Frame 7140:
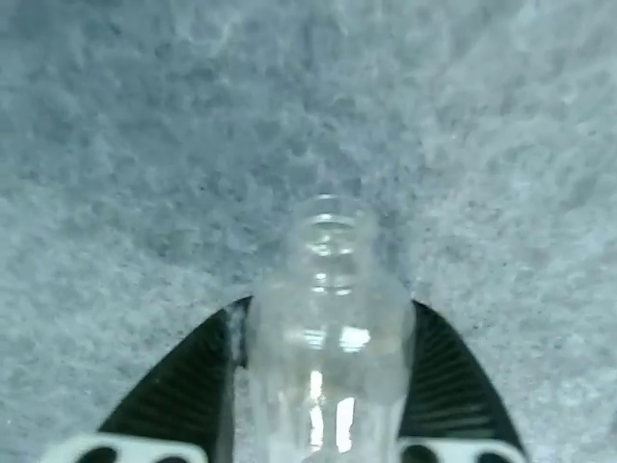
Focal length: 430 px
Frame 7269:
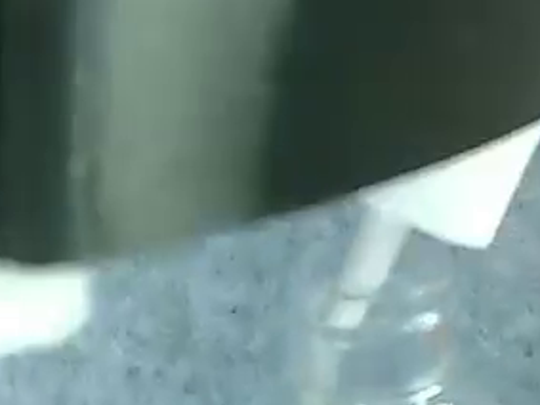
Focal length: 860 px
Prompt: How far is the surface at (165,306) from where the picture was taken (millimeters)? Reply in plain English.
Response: The distance from the camera to the surface at (165,306) is 266 mm.

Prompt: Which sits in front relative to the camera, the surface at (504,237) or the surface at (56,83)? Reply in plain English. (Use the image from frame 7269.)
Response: For the surface at (504,237) versus the surface at (56,83), closer to the camera is the surface at (56,83).

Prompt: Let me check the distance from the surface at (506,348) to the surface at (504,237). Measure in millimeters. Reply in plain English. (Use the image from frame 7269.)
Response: The distance from the surface at (506,348) to the surface at (504,237) is 41 mm.

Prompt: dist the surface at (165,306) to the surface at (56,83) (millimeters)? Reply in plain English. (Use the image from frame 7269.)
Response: The distance of the surface at (165,306) from the surface at (56,83) is about 217 mm.

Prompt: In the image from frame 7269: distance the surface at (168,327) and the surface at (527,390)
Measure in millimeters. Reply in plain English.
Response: The Euclidean distance from the surface at (168,327) to the surface at (527,390) measures 108 mm.

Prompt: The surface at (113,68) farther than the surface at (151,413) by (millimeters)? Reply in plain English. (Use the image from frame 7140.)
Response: The surface at (113,68) sits deeper in the scene than the surface at (151,413), by 21 mm.

